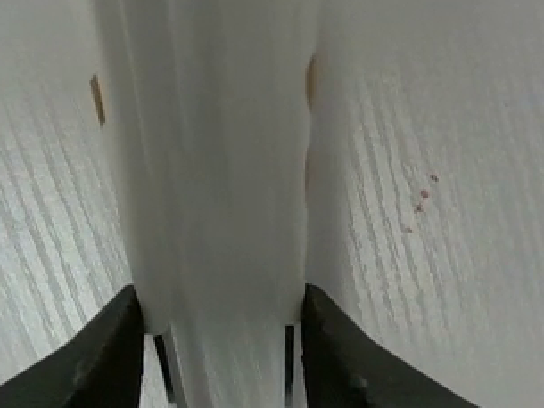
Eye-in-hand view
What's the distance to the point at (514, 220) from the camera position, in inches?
5.8 in
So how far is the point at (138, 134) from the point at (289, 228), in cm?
3.7 cm
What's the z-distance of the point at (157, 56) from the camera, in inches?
5.3 in
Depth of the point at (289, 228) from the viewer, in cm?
14.6 cm
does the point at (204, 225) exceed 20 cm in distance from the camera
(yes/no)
no
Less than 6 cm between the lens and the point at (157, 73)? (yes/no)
no
